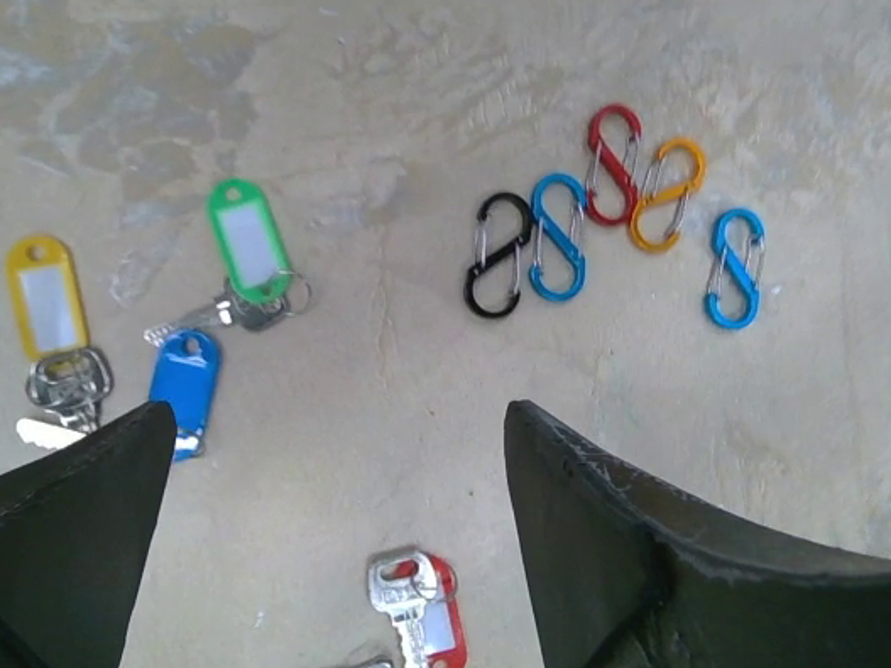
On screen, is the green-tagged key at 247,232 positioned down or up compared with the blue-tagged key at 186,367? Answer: up
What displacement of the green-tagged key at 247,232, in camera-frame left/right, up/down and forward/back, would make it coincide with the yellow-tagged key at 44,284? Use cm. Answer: left by 7.1 centimeters, down by 2.0 centimeters, back by 1.3 centimeters
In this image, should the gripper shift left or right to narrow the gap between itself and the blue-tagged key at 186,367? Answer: left
